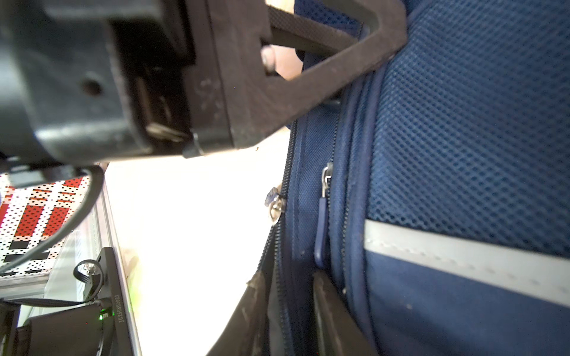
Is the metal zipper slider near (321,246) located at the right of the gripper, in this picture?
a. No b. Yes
b.
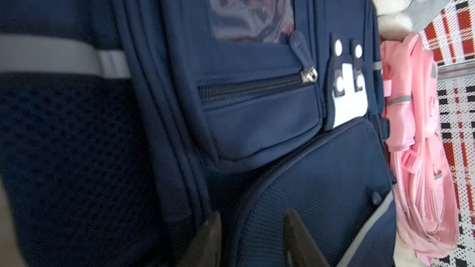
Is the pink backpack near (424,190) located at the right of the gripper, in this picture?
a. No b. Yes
b.
